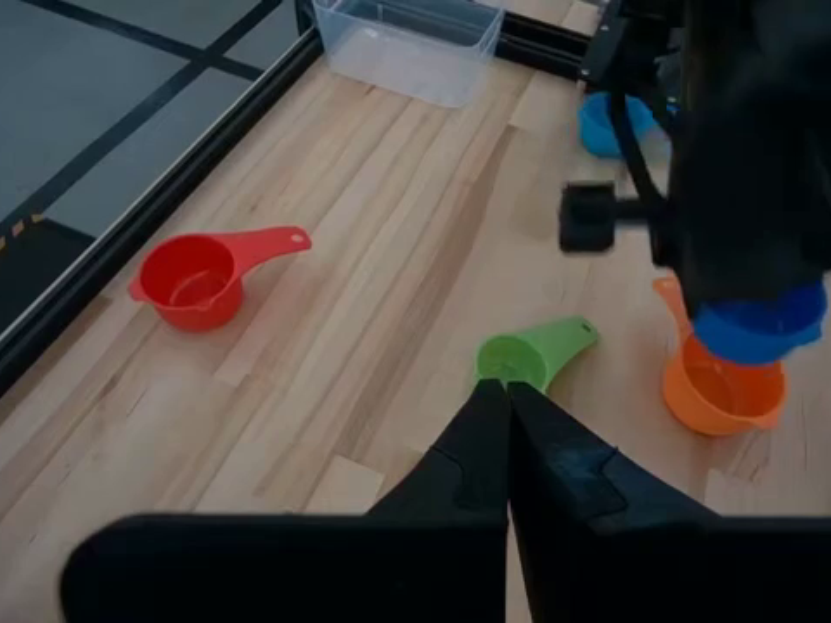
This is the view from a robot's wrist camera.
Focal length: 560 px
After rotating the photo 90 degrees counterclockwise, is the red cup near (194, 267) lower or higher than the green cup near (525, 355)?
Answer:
lower
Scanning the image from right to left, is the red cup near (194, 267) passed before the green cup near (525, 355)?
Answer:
no
